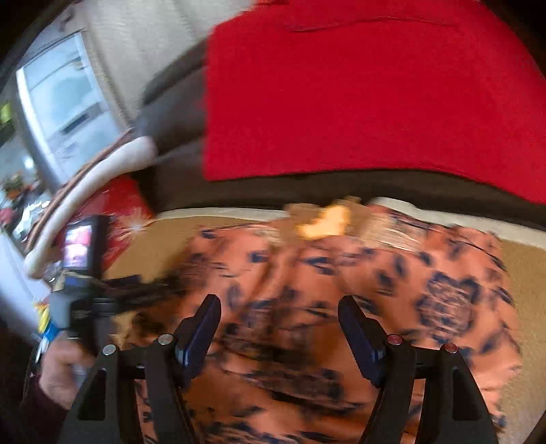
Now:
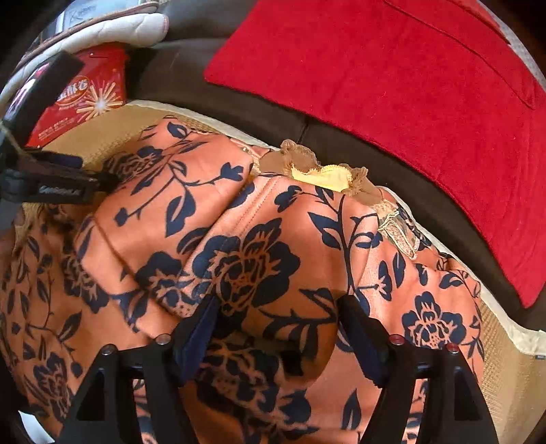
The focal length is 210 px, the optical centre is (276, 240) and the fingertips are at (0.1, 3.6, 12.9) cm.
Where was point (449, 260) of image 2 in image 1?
[456, 229]
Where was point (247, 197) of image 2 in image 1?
[274, 270]
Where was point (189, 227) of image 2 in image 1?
[243, 303]
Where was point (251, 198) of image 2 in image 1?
[277, 270]
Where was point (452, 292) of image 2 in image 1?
[461, 259]
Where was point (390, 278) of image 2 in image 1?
[391, 280]
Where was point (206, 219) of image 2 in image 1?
[251, 296]
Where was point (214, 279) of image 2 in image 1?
[264, 327]
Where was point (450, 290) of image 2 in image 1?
[459, 259]
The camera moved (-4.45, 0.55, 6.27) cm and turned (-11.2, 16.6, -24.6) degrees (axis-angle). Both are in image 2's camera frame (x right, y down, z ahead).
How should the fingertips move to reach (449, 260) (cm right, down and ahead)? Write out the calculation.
Match in image 1: (456, 229)
Lens distortion: large, but it mostly cancels out here
With the camera's turn undone = (456, 229) rotated by (11.2, -16.6, 24.6) degrees = (369, 246)
Shift in x = 369 - 449 = -80 px
Pixels from centre = 369 - 276 = 93 px
Depth = (focal length · move right - pixels from centre · move ahead) / shift = (210 · (-4.45) - 93 · 6.27) / (-80) = (-934.5 - 583.11) / (-80) = -1517.61 / (-80) = 19.0 cm
Right of the camera ≈ 21.2 cm
Down from the camera ≈ 2.5 cm
From the fingertips = (right, down, depth) - fingertips = (21.2, 2.5, 19.0) - (0.1, 3.6, 12.9) = (21.1, -1.1, 6.1) cm
Between the fingers? no
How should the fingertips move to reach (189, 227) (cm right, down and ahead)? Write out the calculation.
Match in image 1: (243, 303)
Lens distortion: too large to triangulate
Estimated depth ≈ 13.6 cm
Right of the camera ≈ -6.0 cm
Down from the camera ≈ -0.9 cm
From the fingertips = (right, down, depth) - fingertips = (-6.0, -0.9, 13.6) - (0.1, 3.6, 12.9) = (-6.1, -4.5, 0.7) cm
Between the fingers? no
